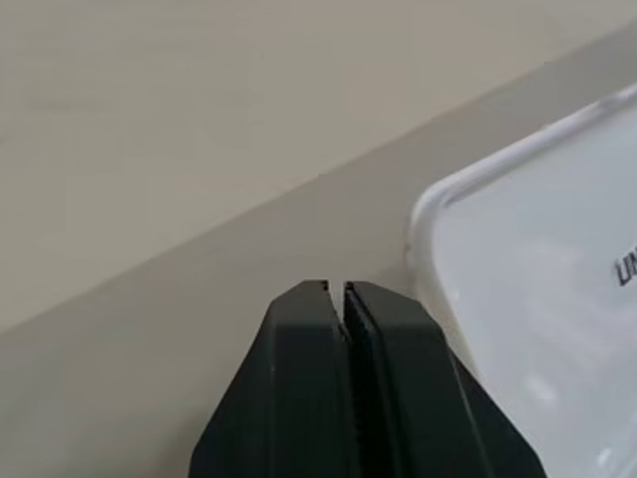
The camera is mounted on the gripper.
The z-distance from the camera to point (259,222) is 283 millimeters.
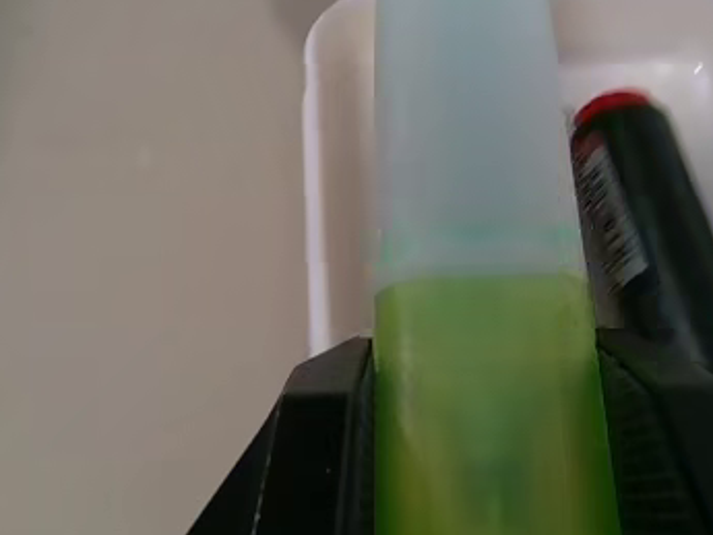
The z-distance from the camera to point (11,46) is 198 millimeters.
